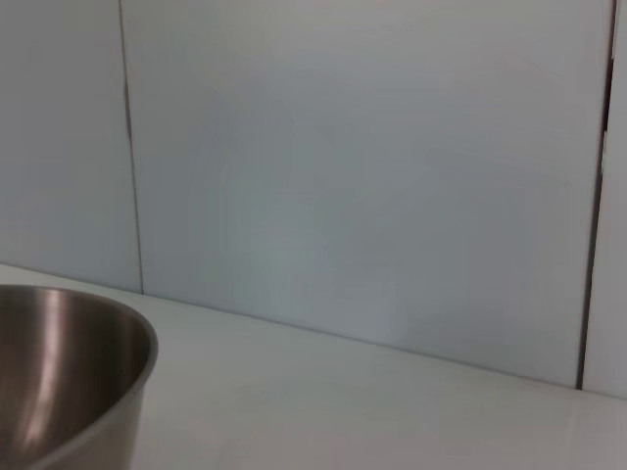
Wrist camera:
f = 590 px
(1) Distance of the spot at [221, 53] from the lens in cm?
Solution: 49.0
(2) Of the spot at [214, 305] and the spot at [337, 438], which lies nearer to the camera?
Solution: spot at [337, 438]
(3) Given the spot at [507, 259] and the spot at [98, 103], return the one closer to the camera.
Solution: spot at [507, 259]
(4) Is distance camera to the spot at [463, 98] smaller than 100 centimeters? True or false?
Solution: True.
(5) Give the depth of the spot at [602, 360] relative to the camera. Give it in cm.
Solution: 40.3
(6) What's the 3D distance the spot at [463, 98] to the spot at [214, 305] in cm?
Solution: 29.6
